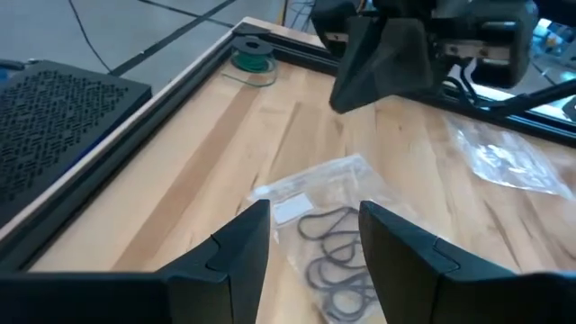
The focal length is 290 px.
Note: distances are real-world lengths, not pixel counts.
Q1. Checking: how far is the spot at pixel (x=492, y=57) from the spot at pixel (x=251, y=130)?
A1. Approximately 0.269 m

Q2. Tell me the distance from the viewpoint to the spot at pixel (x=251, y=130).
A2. Approximately 0.382 m

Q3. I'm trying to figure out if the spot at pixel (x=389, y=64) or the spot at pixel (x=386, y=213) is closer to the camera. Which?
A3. The spot at pixel (x=386, y=213)

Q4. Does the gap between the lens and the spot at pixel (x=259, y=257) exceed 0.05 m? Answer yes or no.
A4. Yes

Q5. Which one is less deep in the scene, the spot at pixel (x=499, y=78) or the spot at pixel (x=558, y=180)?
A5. The spot at pixel (x=499, y=78)

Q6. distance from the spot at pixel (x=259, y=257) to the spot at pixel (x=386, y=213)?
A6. Approximately 0.042 m

